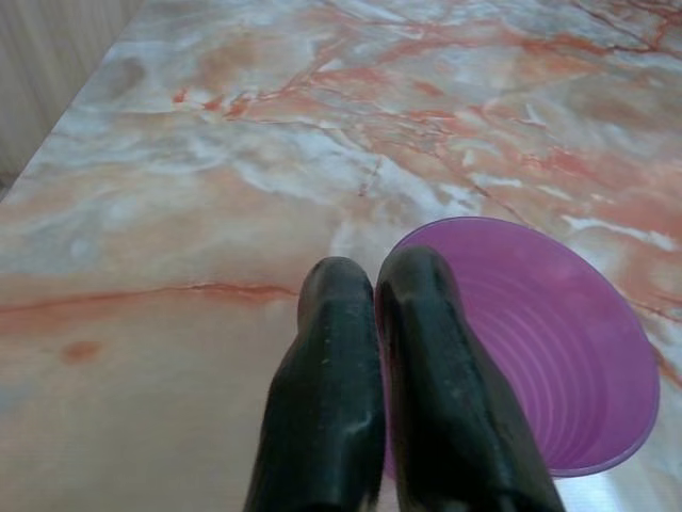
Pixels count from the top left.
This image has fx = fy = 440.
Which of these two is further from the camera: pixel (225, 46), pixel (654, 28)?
pixel (654, 28)
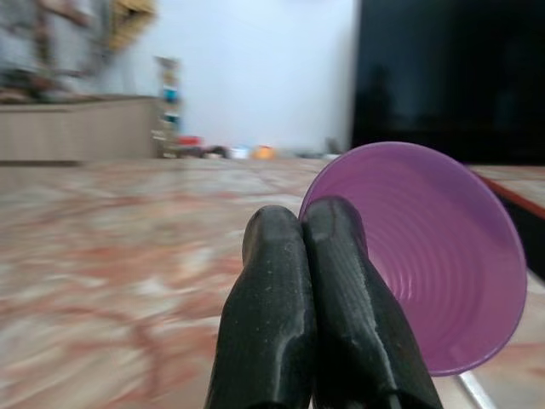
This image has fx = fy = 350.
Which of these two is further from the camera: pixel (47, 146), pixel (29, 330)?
pixel (47, 146)
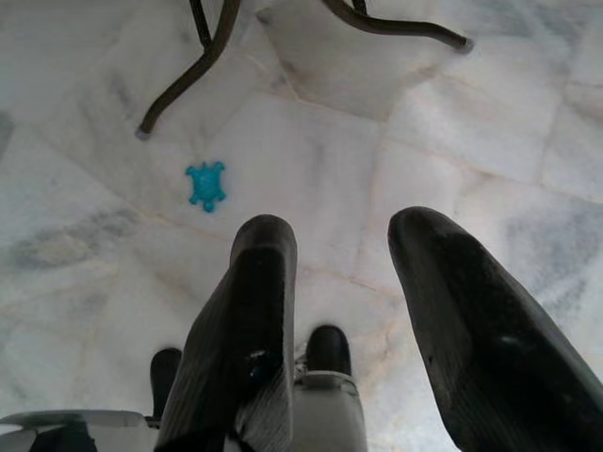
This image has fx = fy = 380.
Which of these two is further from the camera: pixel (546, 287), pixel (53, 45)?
pixel (53, 45)
